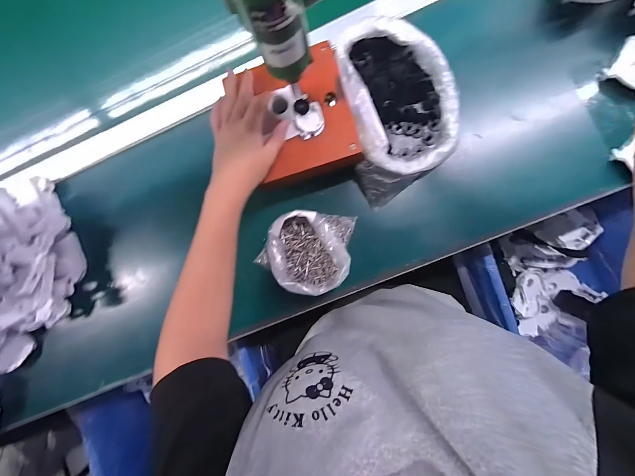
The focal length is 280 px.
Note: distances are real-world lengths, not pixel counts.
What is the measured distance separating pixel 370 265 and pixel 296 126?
0.729 ft

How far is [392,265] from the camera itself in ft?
1.364

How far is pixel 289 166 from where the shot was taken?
0.353m

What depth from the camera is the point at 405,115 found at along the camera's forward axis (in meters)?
0.410

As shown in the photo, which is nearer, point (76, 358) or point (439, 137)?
point (439, 137)

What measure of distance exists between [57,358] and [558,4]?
92.7cm

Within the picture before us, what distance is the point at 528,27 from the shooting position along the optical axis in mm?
408

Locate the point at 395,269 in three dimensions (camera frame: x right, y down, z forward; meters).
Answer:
(0.114, 0.046, 0.408)

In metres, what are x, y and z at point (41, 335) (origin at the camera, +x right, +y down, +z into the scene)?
(-0.442, 0.156, 0.449)

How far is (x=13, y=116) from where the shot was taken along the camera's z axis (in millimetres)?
1093

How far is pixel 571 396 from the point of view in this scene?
0.642 ft

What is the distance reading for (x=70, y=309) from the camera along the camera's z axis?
0.434 m

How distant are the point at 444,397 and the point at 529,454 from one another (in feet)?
0.197

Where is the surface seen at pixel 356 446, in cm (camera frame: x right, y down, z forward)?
(3.2, 17.1, 23.0)

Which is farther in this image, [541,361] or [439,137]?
[439,137]

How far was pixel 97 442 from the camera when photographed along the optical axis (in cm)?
57.2

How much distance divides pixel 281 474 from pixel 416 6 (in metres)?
0.606

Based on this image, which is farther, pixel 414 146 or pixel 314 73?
pixel 414 146

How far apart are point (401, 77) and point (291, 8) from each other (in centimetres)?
27.3

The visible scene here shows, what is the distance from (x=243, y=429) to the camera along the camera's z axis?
0.261m

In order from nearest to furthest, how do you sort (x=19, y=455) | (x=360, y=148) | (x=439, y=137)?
1. (x=360, y=148)
2. (x=439, y=137)
3. (x=19, y=455)

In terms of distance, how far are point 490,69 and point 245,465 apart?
23.35 inches

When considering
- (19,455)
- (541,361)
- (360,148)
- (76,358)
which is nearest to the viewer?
(541,361)
